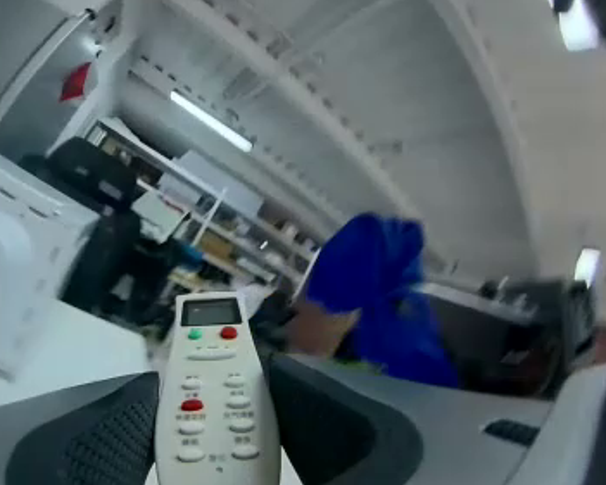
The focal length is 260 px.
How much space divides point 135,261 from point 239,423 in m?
1.740

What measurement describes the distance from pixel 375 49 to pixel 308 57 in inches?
23.19

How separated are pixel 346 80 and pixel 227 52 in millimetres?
1193

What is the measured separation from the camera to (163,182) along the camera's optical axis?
11.258 ft

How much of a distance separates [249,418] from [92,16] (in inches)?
50.42

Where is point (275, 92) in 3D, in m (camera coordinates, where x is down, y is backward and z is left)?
(-1.593, -2.553, 0.214)

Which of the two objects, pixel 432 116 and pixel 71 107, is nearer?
pixel 71 107

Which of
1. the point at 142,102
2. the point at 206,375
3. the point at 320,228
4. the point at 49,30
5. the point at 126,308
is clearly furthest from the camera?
the point at 320,228

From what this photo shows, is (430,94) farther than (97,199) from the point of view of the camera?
Yes

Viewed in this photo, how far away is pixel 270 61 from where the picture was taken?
2086 mm

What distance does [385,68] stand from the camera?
1887 mm

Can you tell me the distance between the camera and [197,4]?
1.588 m

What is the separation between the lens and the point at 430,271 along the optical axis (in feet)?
16.308

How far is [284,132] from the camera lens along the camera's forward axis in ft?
10.622

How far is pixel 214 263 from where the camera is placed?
3.417m

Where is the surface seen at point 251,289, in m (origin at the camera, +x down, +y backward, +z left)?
(0.592, -3.212, 0.628)

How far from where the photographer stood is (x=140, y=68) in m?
2.562

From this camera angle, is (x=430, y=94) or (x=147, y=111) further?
(x=147, y=111)

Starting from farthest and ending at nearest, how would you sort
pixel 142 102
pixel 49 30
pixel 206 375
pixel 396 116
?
pixel 142 102 > pixel 396 116 > pixel 49 30 > pixel 206 375

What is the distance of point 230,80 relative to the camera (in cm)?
257.5

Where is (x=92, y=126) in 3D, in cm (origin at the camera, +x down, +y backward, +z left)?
(-146.4, -228.1, 245.9)

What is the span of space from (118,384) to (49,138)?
1218 millimetres

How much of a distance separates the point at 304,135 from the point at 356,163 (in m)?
0.722
